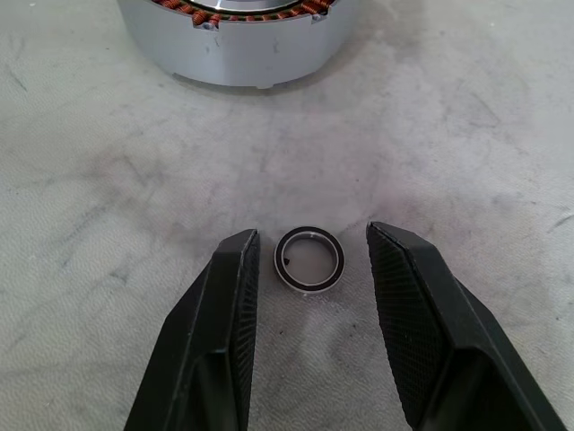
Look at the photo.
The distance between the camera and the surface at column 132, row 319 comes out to ten centimetres.
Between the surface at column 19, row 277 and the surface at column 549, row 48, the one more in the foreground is the surface at column 19, row 277.
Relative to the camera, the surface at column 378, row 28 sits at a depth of fifteen centimetres.
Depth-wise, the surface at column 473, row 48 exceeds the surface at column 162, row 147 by three centimetres.
